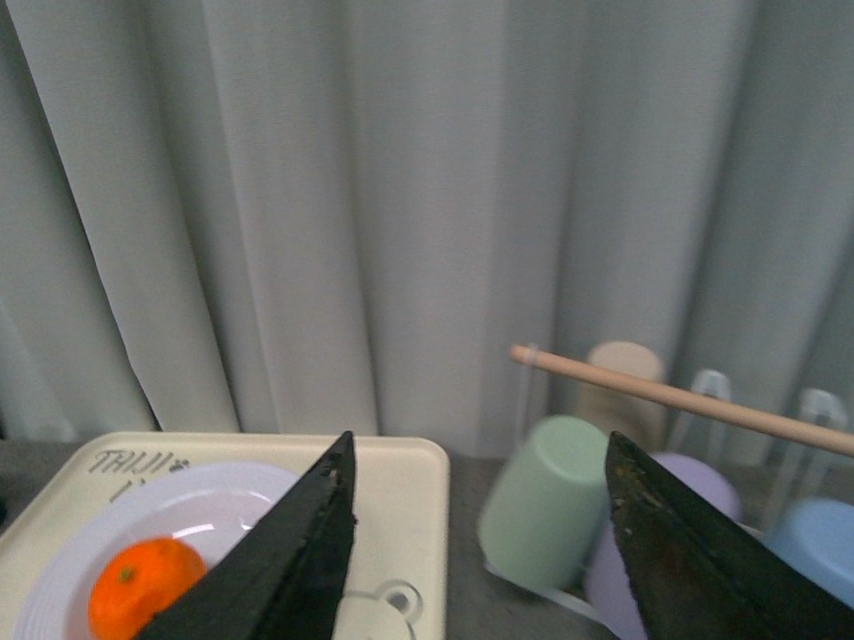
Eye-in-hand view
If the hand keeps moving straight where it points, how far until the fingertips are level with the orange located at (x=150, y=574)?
14.9 centimetres.
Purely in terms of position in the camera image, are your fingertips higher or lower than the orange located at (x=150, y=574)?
Higher.
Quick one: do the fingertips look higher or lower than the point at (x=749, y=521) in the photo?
Higher.
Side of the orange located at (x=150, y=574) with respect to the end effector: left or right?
Left.
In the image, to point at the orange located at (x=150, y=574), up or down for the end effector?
Down.
